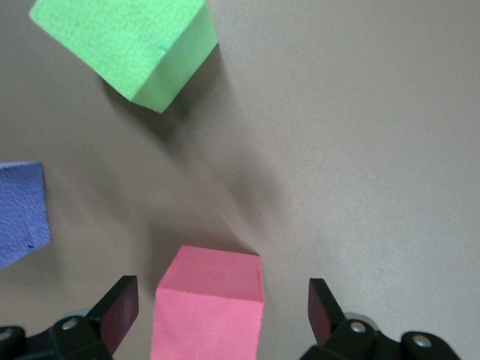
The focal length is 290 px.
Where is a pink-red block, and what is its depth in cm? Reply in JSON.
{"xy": [211, 304], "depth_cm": 14.9}
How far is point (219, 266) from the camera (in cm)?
18.5
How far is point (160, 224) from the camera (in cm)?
21.2
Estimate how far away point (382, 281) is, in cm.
21.7
